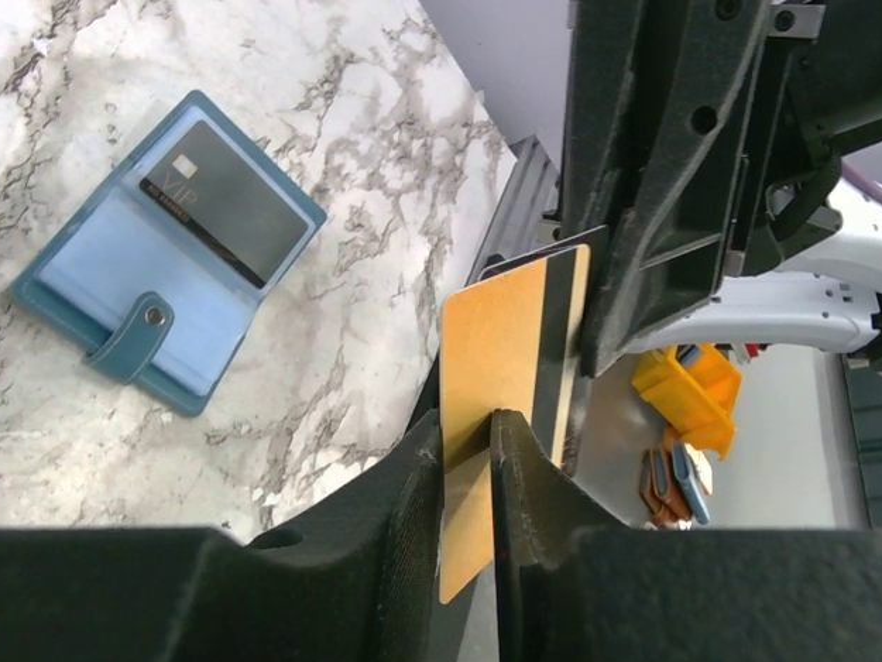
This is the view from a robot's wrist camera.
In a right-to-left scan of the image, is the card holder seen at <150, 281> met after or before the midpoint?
after
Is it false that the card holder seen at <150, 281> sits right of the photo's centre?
yes
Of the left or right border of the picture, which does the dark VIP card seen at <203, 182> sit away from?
right
